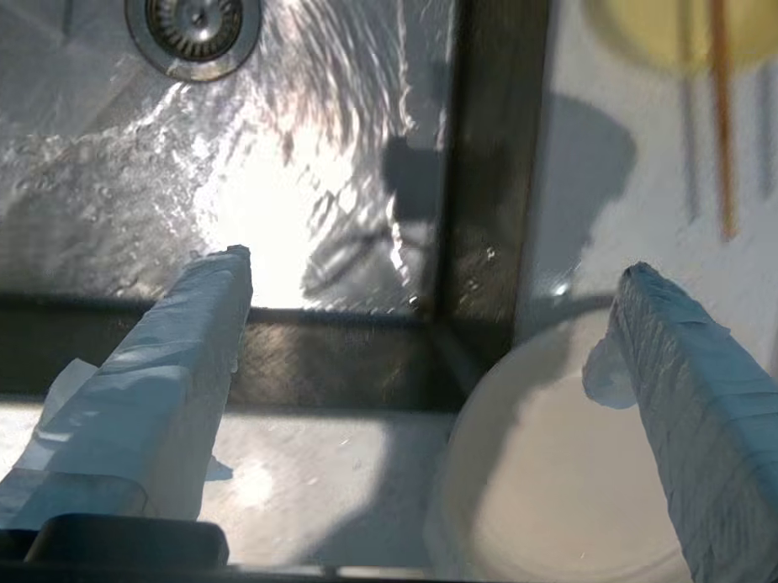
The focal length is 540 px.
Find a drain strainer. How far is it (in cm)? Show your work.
Location: (194, 34)
Opposite edges: (134, 40), (256, 40)
Span in the image = 256 - 134 = 122 px
Real span ~ 10.5 cm
Distance = focal length * real span / span in the image = 540 * 10.5 / 122 = 46.5 cm
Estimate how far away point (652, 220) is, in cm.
31.6
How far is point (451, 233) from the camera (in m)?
0.491
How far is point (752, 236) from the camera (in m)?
0.320
